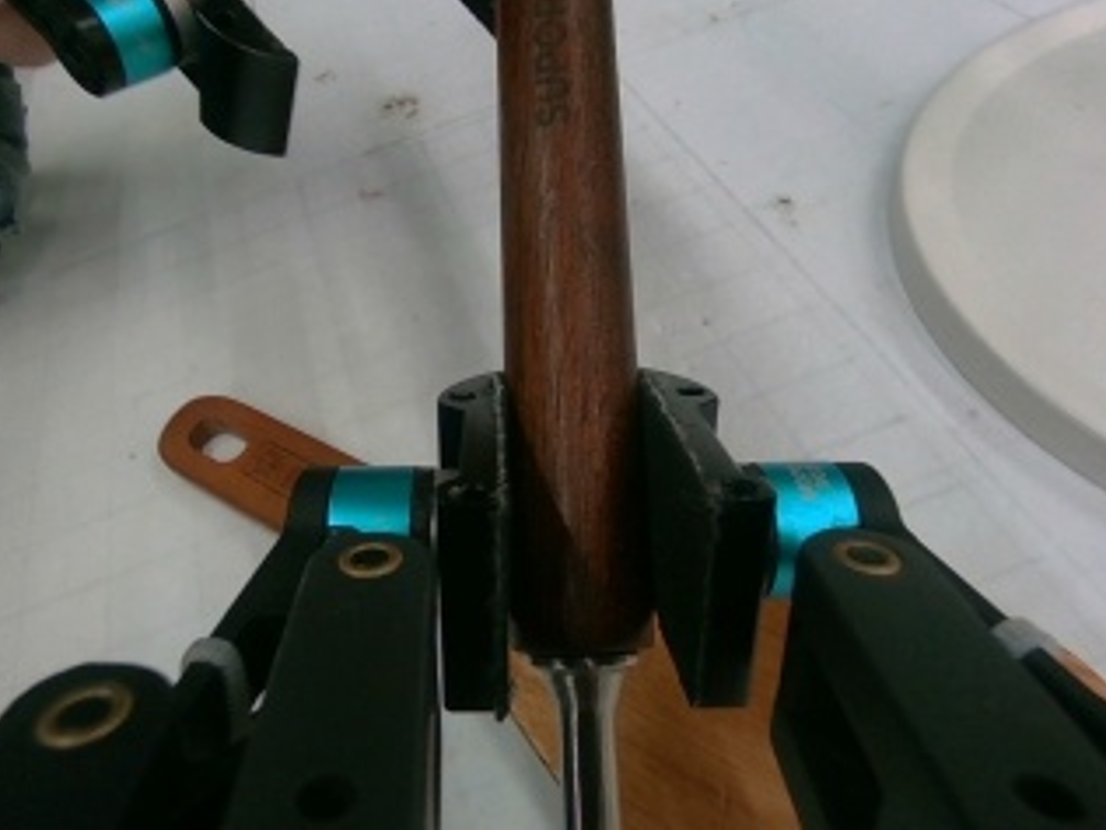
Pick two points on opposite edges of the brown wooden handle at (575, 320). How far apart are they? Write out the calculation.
True size ≈ 1.5 cm
Endpoints: (504, 323), (630, 319)
Apparent size = √((630 - 504)² + (323 - 319)²) = 126 px
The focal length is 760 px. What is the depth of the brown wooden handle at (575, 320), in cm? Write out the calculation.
Depth = focal length × true size / apparent size = 760 × 1.5 / 126 = 9.0 cm
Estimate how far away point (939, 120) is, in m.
0.21
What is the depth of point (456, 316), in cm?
22.2
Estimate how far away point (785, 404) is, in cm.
18.0
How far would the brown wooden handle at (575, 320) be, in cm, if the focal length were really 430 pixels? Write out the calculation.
Depth = focal length × true size / apparent size = 430 × 1.5 / 126 = 5.1 cm
